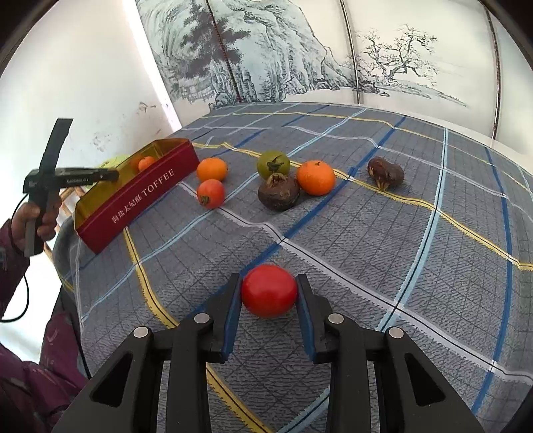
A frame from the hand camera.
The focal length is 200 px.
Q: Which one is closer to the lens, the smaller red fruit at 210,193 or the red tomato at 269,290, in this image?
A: the red tomato
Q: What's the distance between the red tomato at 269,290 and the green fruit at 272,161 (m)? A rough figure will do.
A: 0.15 metres
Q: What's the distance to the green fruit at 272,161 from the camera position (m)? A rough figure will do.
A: 0.21 metres
